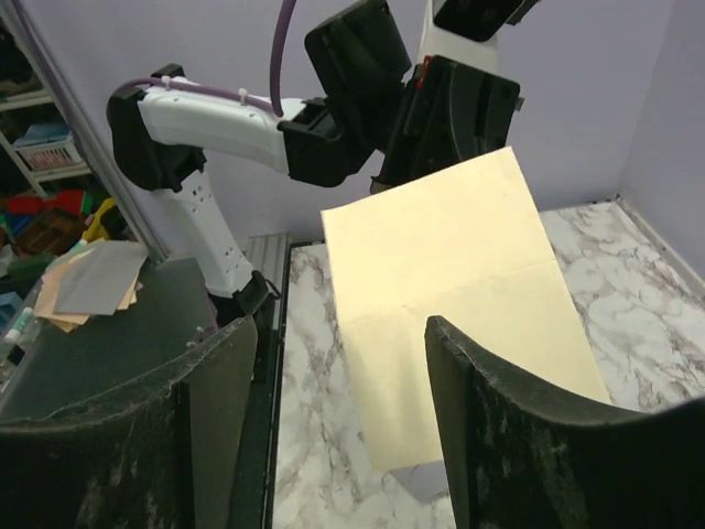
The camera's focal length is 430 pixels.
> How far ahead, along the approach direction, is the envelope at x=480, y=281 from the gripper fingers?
4.3 cm
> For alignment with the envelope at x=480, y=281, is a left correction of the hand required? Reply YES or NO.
NO
